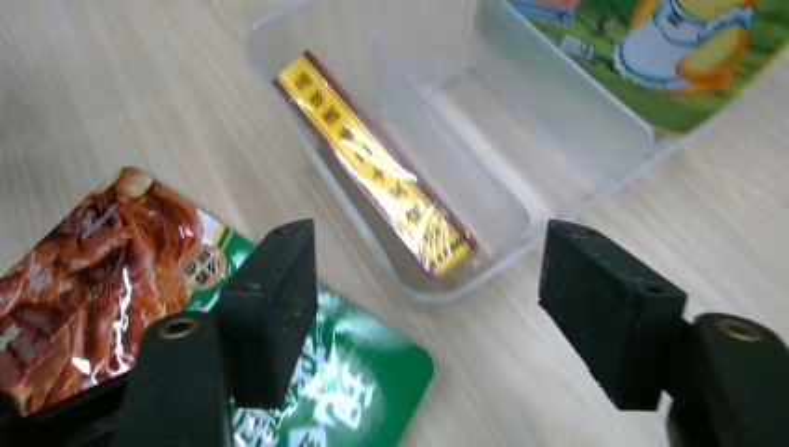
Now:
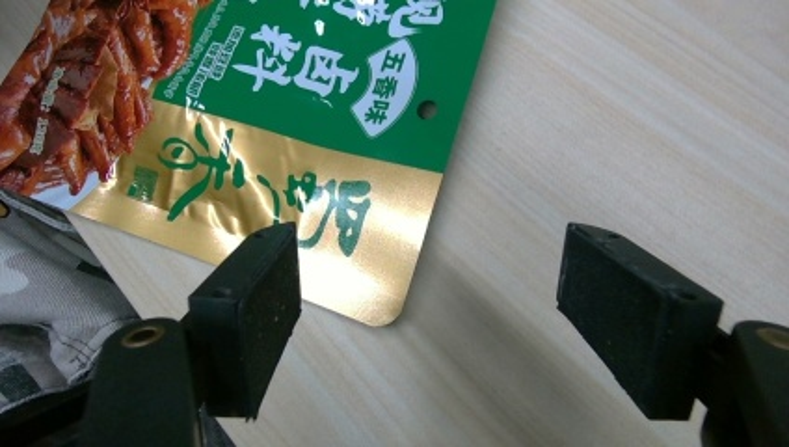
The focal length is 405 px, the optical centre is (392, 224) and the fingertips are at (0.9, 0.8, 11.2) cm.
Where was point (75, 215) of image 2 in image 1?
out of view
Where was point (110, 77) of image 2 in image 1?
[58, 361]
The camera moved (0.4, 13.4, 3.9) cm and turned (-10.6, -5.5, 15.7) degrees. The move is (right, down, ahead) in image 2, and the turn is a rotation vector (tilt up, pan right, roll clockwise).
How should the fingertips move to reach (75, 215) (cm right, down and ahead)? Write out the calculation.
Match in image 1: out of view, so can't triangulate
Depth ~ 18.4 cm
Right of the camera ~ -14.6 cm
Down from the camera ~ -0.4 cm
From the fingertips = (right, down, depth) - fingertips = (-14.6, -0.4, 18.4) - (0.9, 0.8, 11.2) = (-15.5, -1.2, 7.2) cm
Would the fingertips close on that exact spot? no
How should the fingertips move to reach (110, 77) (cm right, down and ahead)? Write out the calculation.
Match in image 1: (58, 361)
Lens distortion: small
Corrected for the turn = (58, 361) rotated by (10.6, 5.5, -15.7) degrees = (168, 345)
Parallax in y = 345 - 77 = 268 px
Pixels from centre = 345 - 224 = 121 px
Depth = (focal length * move down - pixels from centre * move ahead) / parallax = (405 * 13.4 - 121 * 3.9) / 268 = (5427 - 471.9) / 268 = 4955.1 / 268 = 18.5 cm
Right of the camera = (x - centre x) * depth / focal length = (110 - 392) * 18.5 / 405 = -12.9 cm
Down from the camera = (y - centre y) * depth / focal length = (77 - 224) * 18.5 / 405 = -6.7 cm
From the fingertips = (right, down, depth) - fingertips = (-12.9, -6.7, 18.5) - (0.9, 0.8, 11.2) = (-13.8, -7.5, 7.3) cm
Would the fingertips close on that exact spot? no
